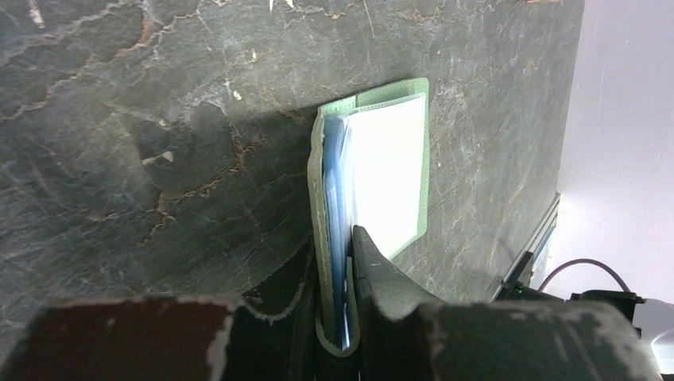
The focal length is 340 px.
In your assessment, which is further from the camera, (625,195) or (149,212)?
(625,195)

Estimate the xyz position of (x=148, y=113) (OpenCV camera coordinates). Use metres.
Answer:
(-0.057, -0.023, 0.099)

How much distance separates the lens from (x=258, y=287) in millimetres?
85

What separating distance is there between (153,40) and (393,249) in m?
0.17

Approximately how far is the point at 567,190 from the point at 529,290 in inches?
11.16

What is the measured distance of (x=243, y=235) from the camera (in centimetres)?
13.2

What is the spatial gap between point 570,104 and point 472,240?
0.42m

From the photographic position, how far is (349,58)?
0.513 feet

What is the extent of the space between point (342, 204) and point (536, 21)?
362mm

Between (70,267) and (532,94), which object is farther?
(532,94)

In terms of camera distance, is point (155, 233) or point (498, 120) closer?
point (155, 233)

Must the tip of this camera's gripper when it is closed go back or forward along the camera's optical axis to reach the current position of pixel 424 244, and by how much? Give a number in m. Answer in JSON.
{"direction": "forward", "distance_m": 0.104}

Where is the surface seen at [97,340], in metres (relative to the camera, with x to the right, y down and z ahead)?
(-0.022, 0.014, 0.031)

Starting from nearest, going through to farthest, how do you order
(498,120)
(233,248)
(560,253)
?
1. (233,248)
2. (498,120)
3. (560,253)

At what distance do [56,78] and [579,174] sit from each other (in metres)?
0.75

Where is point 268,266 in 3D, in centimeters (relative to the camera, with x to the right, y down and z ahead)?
(-3.1, 3.2, 14.5)

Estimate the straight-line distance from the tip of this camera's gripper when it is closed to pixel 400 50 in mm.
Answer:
107

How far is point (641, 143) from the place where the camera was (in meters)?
0.56

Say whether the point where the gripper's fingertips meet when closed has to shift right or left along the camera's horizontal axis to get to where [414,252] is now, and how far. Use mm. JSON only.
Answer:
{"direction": "right", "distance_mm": 53}

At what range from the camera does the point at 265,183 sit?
0.14 m

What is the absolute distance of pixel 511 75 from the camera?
32.4cm

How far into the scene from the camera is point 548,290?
76.8 centimetres

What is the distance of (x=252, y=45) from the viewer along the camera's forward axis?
0.12m

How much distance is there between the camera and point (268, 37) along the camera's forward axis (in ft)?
0.41

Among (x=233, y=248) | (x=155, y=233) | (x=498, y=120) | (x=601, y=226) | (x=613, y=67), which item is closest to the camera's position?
(x=155, y=233)

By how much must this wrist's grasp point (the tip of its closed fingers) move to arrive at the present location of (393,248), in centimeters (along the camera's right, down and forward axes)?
(3.5, 1.7, 7.0)
